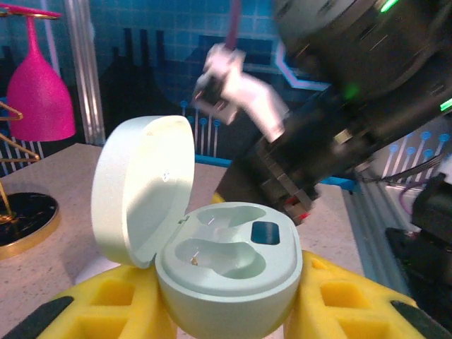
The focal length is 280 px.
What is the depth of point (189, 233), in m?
0.081
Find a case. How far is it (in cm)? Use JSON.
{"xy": [228, 258], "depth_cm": 7.3}
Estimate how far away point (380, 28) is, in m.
0.112
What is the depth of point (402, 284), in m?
0.380
